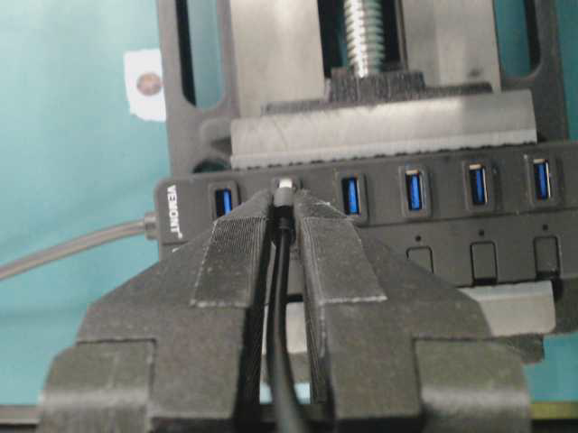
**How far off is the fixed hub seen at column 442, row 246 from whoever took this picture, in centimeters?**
19.1

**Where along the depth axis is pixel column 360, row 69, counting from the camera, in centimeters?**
20.4

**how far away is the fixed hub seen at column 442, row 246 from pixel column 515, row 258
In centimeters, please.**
2.4

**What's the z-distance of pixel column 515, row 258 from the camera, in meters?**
0.190

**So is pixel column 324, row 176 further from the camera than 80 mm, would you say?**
yes

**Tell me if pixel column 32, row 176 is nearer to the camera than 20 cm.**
no

